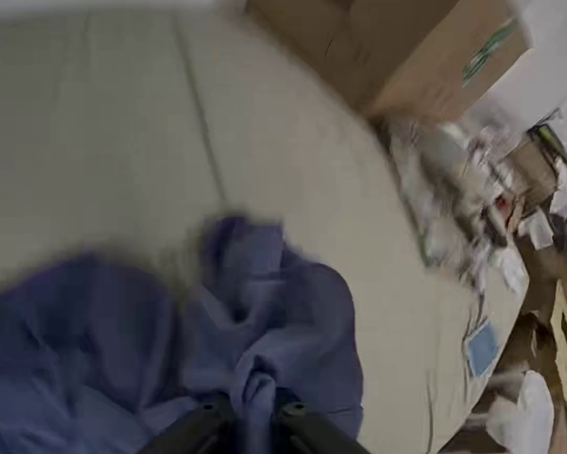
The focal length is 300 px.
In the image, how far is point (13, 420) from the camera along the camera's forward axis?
113 mm

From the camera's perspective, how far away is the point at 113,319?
0.184m

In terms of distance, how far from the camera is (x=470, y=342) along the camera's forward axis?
16.10 inches

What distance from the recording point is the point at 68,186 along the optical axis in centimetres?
23.0

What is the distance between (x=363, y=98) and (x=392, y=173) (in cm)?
22.2

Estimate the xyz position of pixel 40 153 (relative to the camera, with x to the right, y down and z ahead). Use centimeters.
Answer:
(-23.9, -8.4, 23.1)

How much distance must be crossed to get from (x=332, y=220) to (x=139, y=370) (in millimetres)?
273

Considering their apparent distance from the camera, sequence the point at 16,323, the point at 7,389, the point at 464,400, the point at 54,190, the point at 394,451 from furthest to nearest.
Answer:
the point at 464,400
the point at 394,451
the point at 54,190
the point at 16,323
the point at 7,389

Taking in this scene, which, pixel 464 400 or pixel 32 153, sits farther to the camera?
pixel 464 400

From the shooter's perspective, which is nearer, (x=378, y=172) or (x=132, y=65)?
(x=132, y=65)

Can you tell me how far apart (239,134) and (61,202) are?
0.225 m

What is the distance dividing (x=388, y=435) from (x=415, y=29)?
0.670m

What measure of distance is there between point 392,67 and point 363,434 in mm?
636

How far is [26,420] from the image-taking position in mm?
118

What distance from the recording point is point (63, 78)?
29.2 cm

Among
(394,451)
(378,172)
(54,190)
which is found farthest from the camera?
(378,172)

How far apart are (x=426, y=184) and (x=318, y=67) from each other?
1.137 ft

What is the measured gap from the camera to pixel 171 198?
0.906 ft

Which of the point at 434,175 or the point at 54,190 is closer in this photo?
the point at 54,190

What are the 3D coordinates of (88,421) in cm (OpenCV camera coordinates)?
(-12.9, 12.6, 14.0)

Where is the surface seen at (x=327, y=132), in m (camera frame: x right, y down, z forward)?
(0.073, -0.152, 0.470)

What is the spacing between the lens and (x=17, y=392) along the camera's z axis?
12.4 cm

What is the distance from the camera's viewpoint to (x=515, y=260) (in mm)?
598
